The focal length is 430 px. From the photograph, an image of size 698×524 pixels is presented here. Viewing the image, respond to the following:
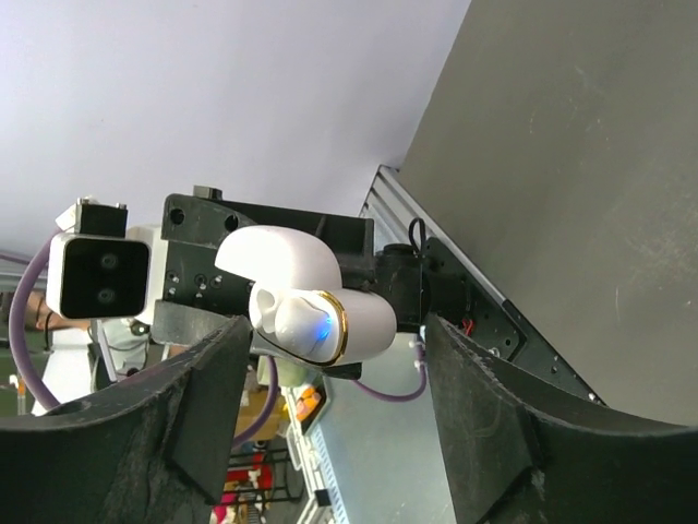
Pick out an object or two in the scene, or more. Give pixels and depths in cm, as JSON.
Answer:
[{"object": "white earbud", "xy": [292, 320], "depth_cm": 11.9}, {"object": "case", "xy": [365, 319], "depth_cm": 12.2}]

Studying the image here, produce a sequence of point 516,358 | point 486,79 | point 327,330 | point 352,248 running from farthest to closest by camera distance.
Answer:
point 486,79
point 516,358
point 352,248
point 327,330

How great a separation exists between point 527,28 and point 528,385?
0.499 meters

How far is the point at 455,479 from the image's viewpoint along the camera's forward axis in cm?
11.0

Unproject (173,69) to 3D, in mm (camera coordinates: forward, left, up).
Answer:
(551, 227, 255)

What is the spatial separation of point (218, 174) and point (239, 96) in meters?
0.122

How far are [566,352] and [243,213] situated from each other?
0.320m

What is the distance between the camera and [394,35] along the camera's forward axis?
60.7cm

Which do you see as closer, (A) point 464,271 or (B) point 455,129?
(A) point 464,271

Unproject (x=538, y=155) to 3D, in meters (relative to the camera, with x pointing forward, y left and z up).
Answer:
(0.434, -0.194, 0.112)

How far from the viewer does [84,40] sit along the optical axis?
50.3 centimetres

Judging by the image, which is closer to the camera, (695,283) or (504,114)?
(695,283)

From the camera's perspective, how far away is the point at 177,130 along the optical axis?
0.597 meters

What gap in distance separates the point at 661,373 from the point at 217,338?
336 millimetres

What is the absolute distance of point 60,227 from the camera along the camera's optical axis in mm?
231

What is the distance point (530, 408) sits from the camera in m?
0.072

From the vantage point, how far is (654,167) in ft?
1.087

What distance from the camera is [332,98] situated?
63.6cm
